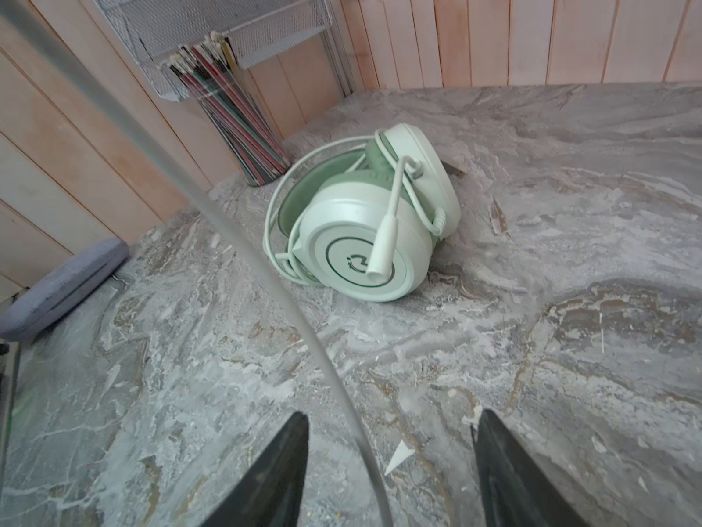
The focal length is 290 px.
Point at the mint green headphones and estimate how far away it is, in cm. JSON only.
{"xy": [365, 214], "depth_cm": 18.3}
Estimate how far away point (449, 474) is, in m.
0.158
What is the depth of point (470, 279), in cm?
24.0
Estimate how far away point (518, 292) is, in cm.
22.0
